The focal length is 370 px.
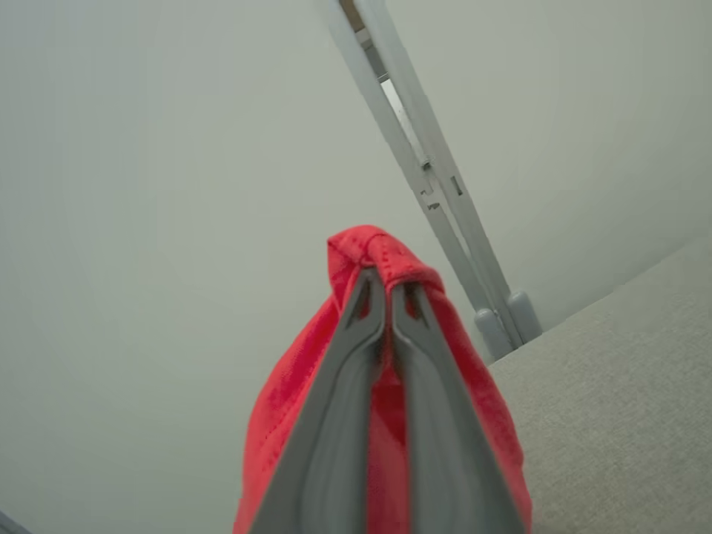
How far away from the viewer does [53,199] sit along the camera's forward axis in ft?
1.75

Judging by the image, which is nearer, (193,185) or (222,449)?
(193,185)

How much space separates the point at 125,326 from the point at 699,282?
2.574 ft

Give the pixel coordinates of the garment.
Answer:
[287,415]

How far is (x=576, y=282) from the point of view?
2.229ft

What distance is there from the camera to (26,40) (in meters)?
0.46

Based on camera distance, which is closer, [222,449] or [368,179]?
[368,179]

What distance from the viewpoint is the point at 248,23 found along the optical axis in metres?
0.48

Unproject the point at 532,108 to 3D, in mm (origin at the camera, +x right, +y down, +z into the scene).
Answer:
(284, -257, 558)

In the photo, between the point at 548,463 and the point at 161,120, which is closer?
the point at 548,463

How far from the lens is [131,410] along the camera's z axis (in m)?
0.67

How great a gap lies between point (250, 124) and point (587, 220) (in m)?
0.60

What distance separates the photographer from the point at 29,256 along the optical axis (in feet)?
1.83

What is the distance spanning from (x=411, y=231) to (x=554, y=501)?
433 mm

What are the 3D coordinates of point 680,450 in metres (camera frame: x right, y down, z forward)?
(0.223, 0.127, 0.233)

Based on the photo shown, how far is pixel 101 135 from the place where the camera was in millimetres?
513

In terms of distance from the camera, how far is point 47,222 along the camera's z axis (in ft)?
1.79

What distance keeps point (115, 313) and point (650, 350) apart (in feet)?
2.37
